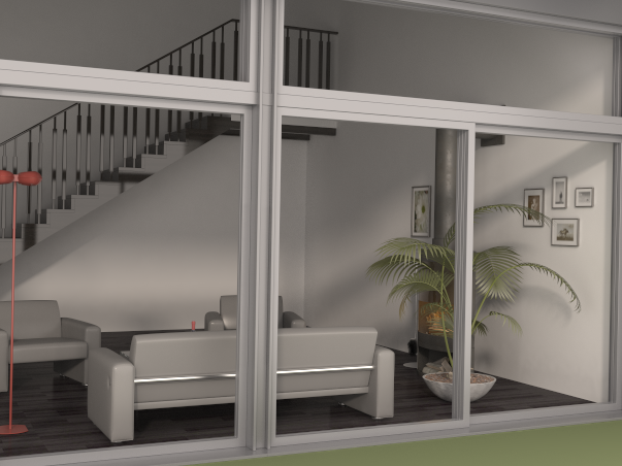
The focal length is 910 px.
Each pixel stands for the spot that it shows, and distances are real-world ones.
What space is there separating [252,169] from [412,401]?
9.09 feet

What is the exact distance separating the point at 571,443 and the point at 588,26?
315cm

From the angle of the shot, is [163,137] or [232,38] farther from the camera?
[232,38]

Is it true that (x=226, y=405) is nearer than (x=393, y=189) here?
Yes

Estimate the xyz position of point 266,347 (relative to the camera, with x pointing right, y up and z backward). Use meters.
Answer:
(-0.28, -0.74, -5.91)

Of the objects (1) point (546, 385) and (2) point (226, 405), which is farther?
(1) point (546, 385)

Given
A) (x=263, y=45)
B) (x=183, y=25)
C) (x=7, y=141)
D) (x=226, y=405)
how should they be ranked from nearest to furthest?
(x=263, y=45)
(x=226, y=405)
(x=7, y=141)
(x=183, y=25)

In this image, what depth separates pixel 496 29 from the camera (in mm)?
9034

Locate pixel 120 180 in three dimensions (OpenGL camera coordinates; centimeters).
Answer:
(-231, 63, -1126)

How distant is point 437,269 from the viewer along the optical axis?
864 cm

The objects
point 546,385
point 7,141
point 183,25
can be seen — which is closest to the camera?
point 546,385

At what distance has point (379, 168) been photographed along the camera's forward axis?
37.0 ft

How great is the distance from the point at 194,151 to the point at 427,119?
6.75 metres

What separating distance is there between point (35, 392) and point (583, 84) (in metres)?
5.39

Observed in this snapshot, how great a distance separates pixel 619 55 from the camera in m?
7.23

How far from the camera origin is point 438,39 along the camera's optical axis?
10.0m

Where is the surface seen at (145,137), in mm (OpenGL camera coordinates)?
(-2030, 1178, -11402)

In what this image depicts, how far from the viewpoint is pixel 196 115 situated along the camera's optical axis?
12.7 metres

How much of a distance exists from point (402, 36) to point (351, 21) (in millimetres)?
1468

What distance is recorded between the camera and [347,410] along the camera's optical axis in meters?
7.21

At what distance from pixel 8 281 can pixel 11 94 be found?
686cm

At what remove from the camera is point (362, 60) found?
11733mm

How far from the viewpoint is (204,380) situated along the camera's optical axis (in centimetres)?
634
